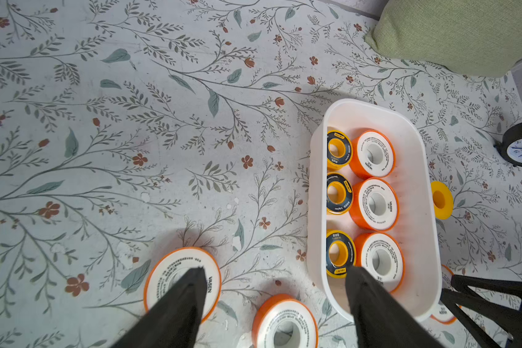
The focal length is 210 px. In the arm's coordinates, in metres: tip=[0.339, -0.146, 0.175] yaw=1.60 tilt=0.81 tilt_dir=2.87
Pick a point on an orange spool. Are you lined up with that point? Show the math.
Orange spool: pixel (373, 159)
Spot straight below the gripper: (240, 247)
Gap right in the image ≈ 0.207 m
Gap up in the image ≈ 0.122 m
Image right, in the arm's axes = (cos(yaw), sin(yaw)) = (cos(1.60), sin(1.60)) = (-0.029, 1.000)
Image up, in the arm's axes = (-sin(yaw), cos(yaw)) = (-1.000, -0.029)
Move = gap right × image right + gap up × image up = 0.207 × (-0.029, 1.000) + 0.122 × (-1.000, -0.029) = (-0.128, 0.203) m
Goal = tip + move = (0.339, -0.146) + (-0.128, 0.203) = (0.211, 0.057) m
Length of the move = √((-0.128)² + 0.203²) = 0.240 m
Lined up (within 0.02 m)? 0.240 ≥ 0.02, so no
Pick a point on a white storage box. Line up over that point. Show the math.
White storage box: pixel (352, 115)
Spot straight below the gripper: (240, 247)
Gap right in the image ≈ 0.148 m
Gap up in the image ≈ 0.169 m
Image right, in the arm's axes = (cos(yaw), sin(yaw)) = (cos(1.60), sin(1.60)) = (-0.029, 1.000)
Image up, in the arm's axes = (-sin(yaw), cos(yaw)) = (-1.000, -0.029)
Move = gap right × image right + gap up × image up = 0.148 × (-0.029, 1.000) + 0.169 × (-1.000, -0.029) = (-0.173, 0.143) m
Goal = tip + move = (0.339, -0.146) + (-0.173, 0.143) = (0.166, -0.003) m
Length of the move = √((-0.173)² + 0.143²) = 0.224 m
Already lined up (within 0.02 m)? 0.224 ≥ 0.02, so no
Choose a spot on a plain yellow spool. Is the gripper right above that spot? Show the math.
Plain yellow spool: pixel (442, 199)
Spot straight below the gripper: (240, 247)
Gap right in the image ≈ 0.321 m
Gap up in the image ≈ 0.063 m
Image right, in the arm's axes = (cos(yaw), sin(yaw)) = (cos(1.60), sin(1.60)) = (-0.029, 1.000)
Image up, in the arm's axes = (-sin(yaw), cos(yaw)) = (-1.000, -0.029)
Move = gap right × image right + gap up × image up = 0.321 × (-0.029, 1.000) + 0.063 × (-1.000, -0.029) = (-0.072, 0.319) m
Goal = tip + move = (0.339, -0.146) + (-0.072, 0.319) = (0.267, 0.173) m
Length of the move = √((-0.072)² + 0.319²) = 0.327 m
Lined up (within 0.02 m)? 0.327 ≥ 0.02, so no
